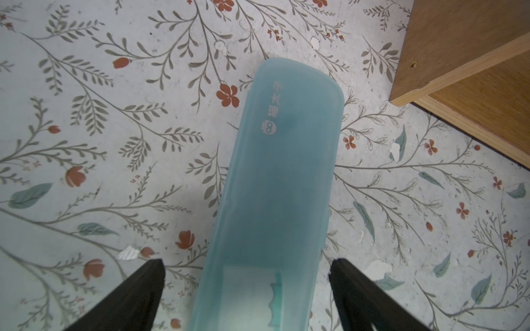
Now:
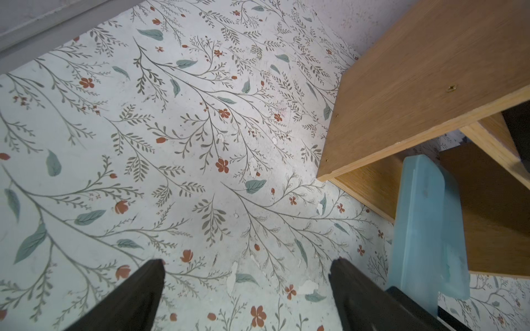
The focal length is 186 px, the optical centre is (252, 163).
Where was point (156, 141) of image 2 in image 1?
[114, 65]
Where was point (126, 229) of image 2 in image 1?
[88, 209]
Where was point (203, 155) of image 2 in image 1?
[194, 82]
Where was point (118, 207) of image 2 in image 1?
[72, 176]
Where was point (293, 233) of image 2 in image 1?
[351, 194]
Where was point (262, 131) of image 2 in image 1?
[292, 28]
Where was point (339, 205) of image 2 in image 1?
[429, 143]
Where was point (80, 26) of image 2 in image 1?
out of view
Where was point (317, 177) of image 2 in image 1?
[392, 99]
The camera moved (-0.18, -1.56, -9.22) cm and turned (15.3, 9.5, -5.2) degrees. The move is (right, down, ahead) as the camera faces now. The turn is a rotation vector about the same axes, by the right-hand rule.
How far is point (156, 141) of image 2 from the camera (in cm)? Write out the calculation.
In image 1: (114, 65)
Lens distortion: small, but non-square pixels can throw off triangulation
Depth ~ 22.1 cm
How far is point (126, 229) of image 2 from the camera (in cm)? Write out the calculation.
In image 1: (88, 209)
Lens distortion: small
Corrected for the turn = (88, 209) rotated by (-15.3, -9.5, 5.2) degrees = (-10, 261)
Shift in x = -10 - 126 = -136 px
Pixels from centre = -10 - 252 = -262 px
Depth = (focal length * move right - pixels from centre * move ahead) / shift = (186 * (-0.18) - (-262) * (-9.22)) / (-136) = (-33.48 - 2415.64) / (-136) = -2449.12 / (-136) = 18.0 cm
